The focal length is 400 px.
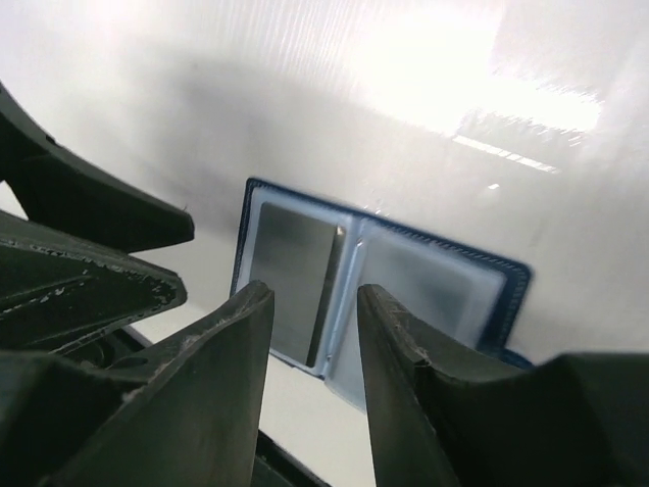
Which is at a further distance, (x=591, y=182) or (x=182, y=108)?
(x=182, y=108)

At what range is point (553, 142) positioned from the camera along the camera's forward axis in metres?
0.16

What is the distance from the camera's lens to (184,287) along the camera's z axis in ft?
0.55

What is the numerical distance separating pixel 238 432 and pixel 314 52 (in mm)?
186

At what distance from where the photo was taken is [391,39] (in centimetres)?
18.8

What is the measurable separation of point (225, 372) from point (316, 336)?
0.15 m

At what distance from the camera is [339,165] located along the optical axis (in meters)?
0.21

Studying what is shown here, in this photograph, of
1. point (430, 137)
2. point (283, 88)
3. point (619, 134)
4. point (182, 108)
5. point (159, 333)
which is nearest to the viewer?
point (619, 134)

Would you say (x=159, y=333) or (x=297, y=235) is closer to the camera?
(x=297, y=235)

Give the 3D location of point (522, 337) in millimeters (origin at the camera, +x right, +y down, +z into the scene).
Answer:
(89, 42, 179)

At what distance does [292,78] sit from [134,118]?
137 mm

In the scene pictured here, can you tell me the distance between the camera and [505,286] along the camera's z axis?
177mm

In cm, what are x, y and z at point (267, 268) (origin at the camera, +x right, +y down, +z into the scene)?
(-3.3, 1.4, 23.4)

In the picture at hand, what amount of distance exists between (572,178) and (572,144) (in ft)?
0.04

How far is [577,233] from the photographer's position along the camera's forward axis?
0.535 feet

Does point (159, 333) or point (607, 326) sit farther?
point (159, 333)

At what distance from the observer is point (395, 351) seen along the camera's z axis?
0.08m

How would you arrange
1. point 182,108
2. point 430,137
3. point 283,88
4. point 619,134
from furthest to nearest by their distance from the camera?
point 182,108, point 283,88, point 430,137, point 619,134

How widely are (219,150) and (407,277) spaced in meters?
0.14

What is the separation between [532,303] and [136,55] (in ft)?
0.95

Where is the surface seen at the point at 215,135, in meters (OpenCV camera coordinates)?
(-0.068, -0.068, 0.248)

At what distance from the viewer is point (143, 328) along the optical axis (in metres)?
0.31

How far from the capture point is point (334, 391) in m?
0.22
